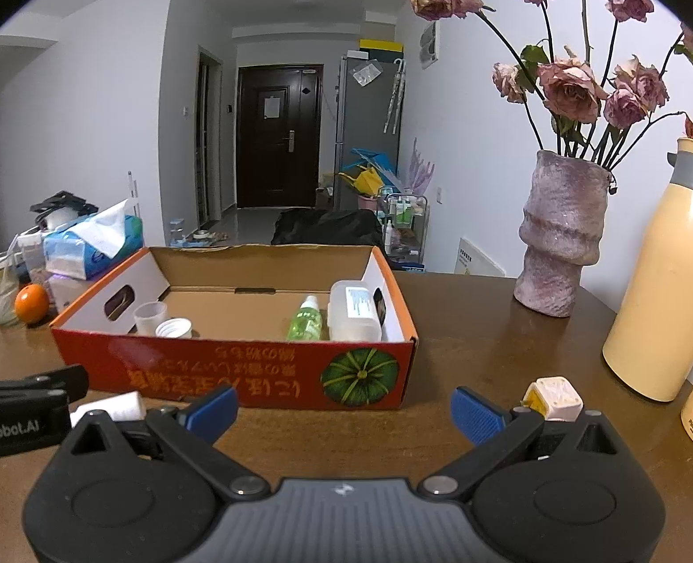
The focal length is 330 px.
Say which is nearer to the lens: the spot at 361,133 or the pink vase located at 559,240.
pink vase located at 559,240
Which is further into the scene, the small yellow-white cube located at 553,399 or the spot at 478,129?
spot at 478,129
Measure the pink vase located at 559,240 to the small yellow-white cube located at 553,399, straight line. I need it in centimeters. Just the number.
25.8
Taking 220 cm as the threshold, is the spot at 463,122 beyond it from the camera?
No.
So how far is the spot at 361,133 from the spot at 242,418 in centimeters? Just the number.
287.7
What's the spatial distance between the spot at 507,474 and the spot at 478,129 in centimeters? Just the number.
150.5
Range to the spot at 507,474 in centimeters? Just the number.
5.2
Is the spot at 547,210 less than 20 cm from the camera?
No.
